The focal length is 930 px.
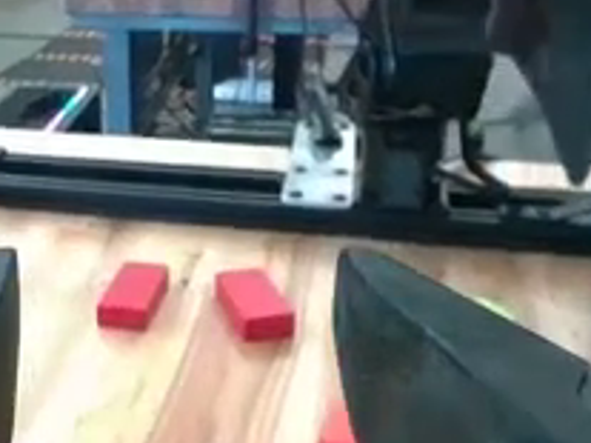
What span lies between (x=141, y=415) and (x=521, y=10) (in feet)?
0.877

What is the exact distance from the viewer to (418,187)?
683 mm

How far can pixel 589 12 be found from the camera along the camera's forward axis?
334 millimetres

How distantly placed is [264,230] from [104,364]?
8.17 inches

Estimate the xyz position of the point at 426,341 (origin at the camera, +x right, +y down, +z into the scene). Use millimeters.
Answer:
(11, 10, 88)

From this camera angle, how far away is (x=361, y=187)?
0.701 metres

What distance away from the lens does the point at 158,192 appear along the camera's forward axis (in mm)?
699

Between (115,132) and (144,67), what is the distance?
0.144 meters

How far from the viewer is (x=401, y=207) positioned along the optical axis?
0.690 meters

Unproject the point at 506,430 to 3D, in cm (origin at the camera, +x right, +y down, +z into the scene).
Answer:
(1.5, 1.6, 7.7)

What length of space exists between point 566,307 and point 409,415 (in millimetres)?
535

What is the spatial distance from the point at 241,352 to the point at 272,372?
25 mm

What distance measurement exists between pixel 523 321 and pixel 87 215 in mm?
314

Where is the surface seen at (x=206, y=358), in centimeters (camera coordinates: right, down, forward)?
(-5.1, 7.6, 52.7)

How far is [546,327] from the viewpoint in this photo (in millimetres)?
582

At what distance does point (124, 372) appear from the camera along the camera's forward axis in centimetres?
50.8

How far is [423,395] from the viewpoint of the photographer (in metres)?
0.090

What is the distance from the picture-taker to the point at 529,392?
3.04 inches
